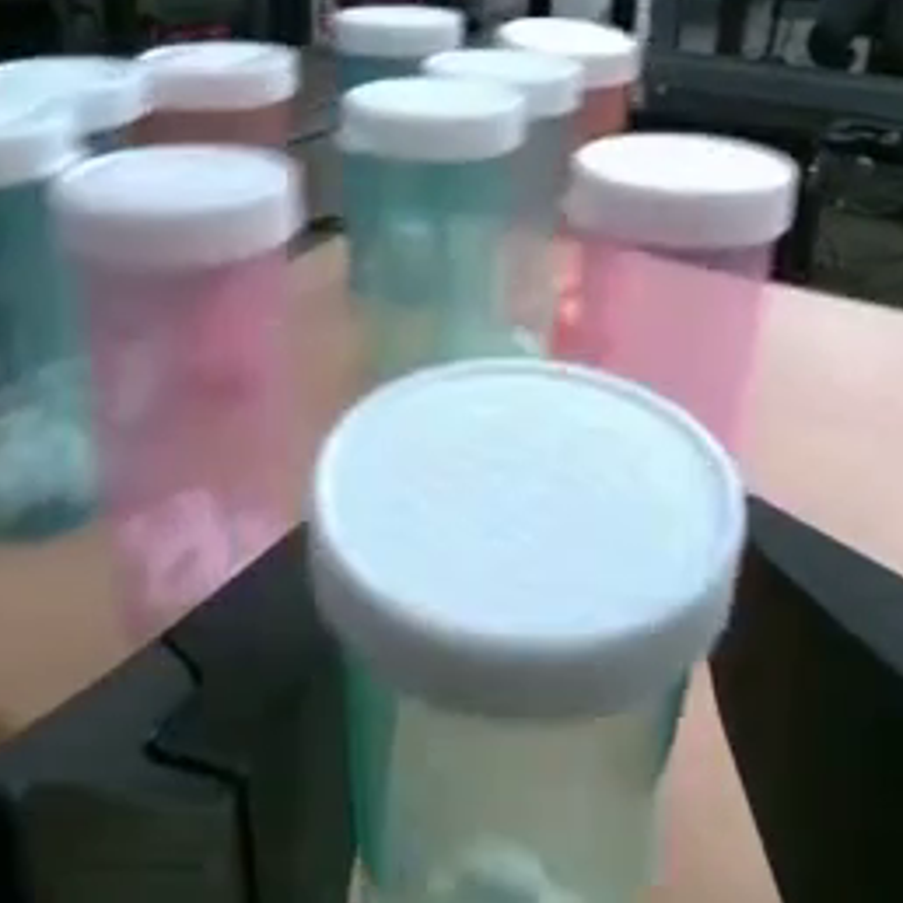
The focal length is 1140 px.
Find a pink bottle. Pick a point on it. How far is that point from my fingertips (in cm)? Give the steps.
Where the fingertips would meet: at (561, 535), depth ≈ 10.9 cm
Pink bottle: at (183, 215), depth ≈ 11.7 cm
Ahead = object depth - fingertip depth = 11.7 - 10.9 = 0.8 cm
Right of the fingertips ≈ -3.8 cm
Down from the fingertips ≈ -3.1 cm
Total distance = √(ahead² + right² + down²) = √(0.8² + (-3.8)² + (-3.1)²) = 5.0 cm
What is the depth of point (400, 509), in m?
0.074
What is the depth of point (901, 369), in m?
0.233
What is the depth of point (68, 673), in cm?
14.2
